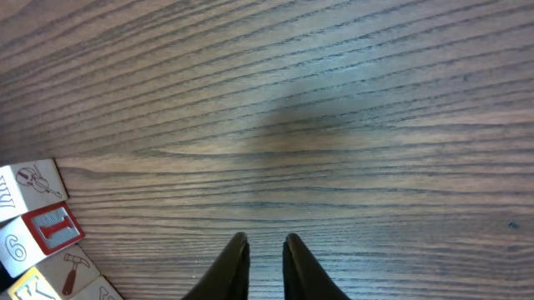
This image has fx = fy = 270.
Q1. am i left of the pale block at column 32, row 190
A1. nope

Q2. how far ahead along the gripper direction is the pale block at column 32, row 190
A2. 2.8 in

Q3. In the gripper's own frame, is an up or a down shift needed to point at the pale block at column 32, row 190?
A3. down

